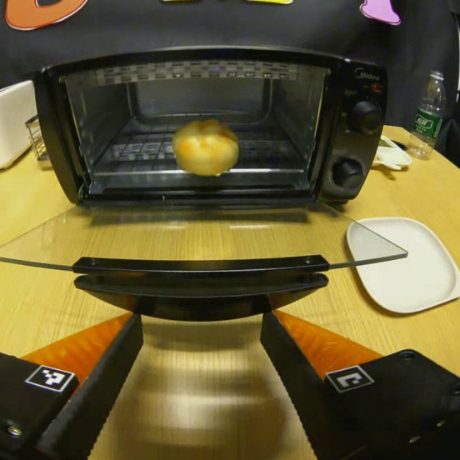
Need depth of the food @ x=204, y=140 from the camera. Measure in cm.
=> About 23cm
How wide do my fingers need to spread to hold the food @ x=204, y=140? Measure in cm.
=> About 6cm
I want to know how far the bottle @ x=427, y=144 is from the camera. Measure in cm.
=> About 37cm
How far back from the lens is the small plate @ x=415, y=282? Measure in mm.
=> About 191mm
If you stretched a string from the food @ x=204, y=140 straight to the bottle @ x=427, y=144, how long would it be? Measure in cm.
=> About 46cm
